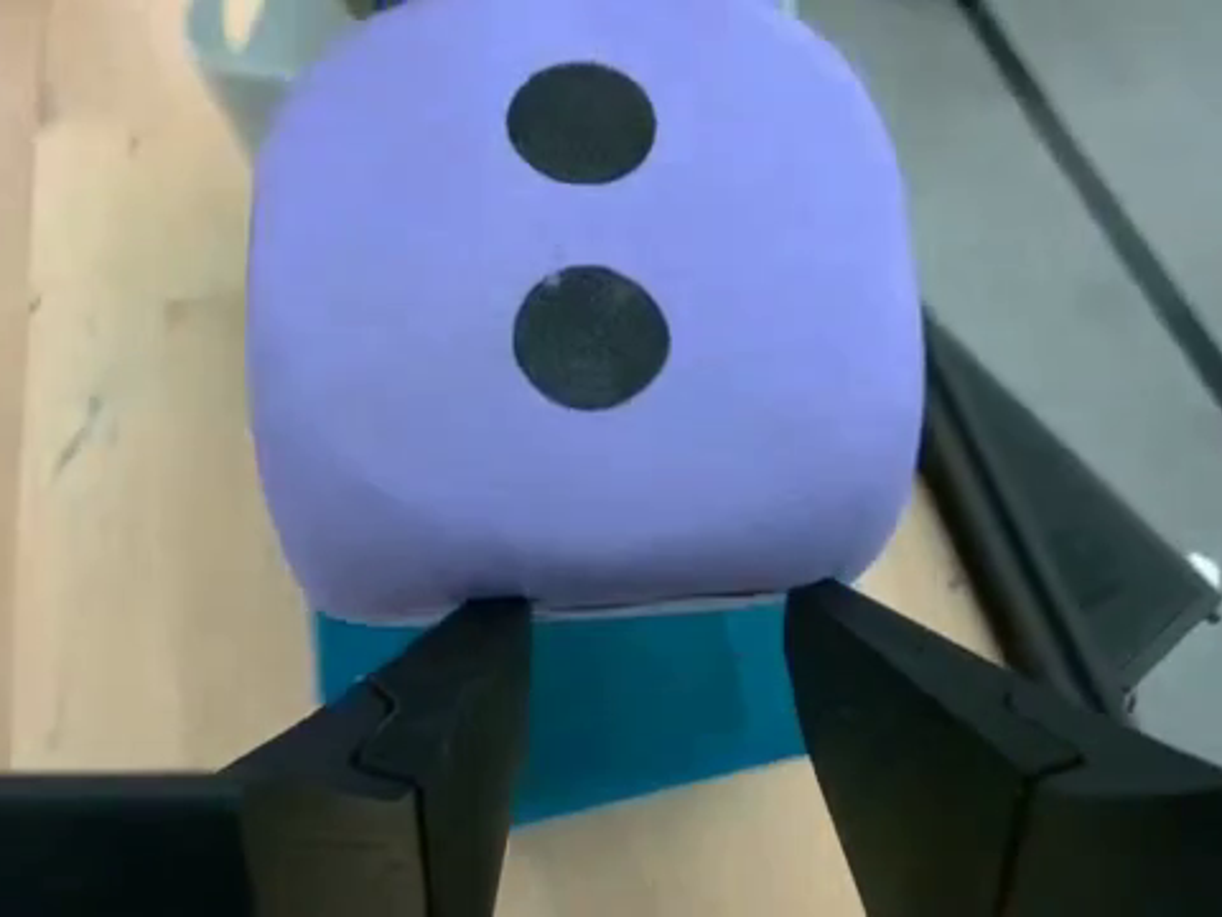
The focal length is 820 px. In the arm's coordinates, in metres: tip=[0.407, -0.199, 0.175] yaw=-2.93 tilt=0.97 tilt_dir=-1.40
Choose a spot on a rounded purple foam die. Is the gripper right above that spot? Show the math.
Rounded purple foam die: pixel (584, 314)
Going straight down, the gripper lands at: (652, 602)
Error right in the picture ≈ -0.011 m
Error up in the picture ≈ 0.023 m
Picture right, in the arm's axes = (cos(yaw), sin(yaw)) = (cos(-2.93), sin(-2.93)) = (-0.978, -0.210)
Picture up, in the arm's axes = (-sin(yaw), cos(yaw)) = (0.210, -0.978)
Move = error right * picture right + error up * picture up = -0.011 * (-0.978, -0.210) + 0.023 * (0.210, -0.978) = (0.016, -0.020) m
Target = tip + move = (0.407, -0.199) + (0.016, -0.020) = (0.423, -0.219) m
Length of the move = sqrt(0.016^2 + (-0.020)^2) = 0.026 m
Lined up (within 0.02 m)? 0.026 >= 0.02, so no
